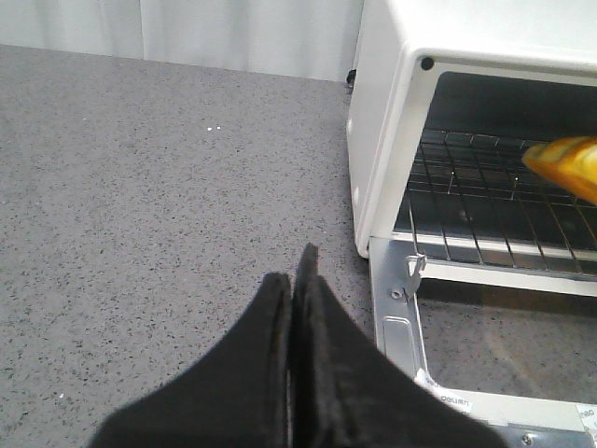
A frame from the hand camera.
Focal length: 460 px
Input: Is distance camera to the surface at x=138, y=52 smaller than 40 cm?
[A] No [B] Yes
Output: A
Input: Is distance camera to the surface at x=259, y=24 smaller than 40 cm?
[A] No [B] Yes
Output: A
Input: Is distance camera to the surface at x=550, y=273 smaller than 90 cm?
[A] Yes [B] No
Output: A
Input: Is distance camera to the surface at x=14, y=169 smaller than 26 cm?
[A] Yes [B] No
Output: B
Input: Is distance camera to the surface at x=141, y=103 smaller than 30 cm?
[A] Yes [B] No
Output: B
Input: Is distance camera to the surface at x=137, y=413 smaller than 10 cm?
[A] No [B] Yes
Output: B
